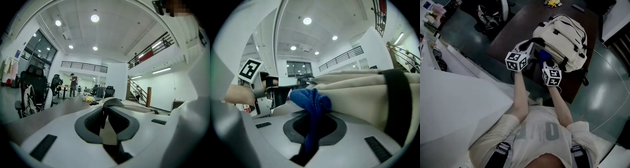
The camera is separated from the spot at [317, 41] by 14.6ft.
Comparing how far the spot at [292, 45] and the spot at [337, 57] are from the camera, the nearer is the spot at [292, 45].
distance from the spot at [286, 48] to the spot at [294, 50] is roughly 3.0ft
